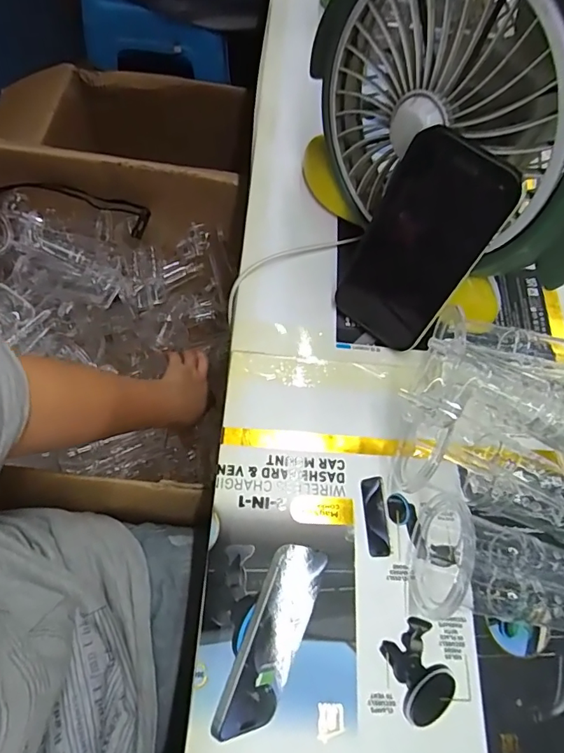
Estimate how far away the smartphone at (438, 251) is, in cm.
33.8
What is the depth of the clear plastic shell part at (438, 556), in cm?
31.3
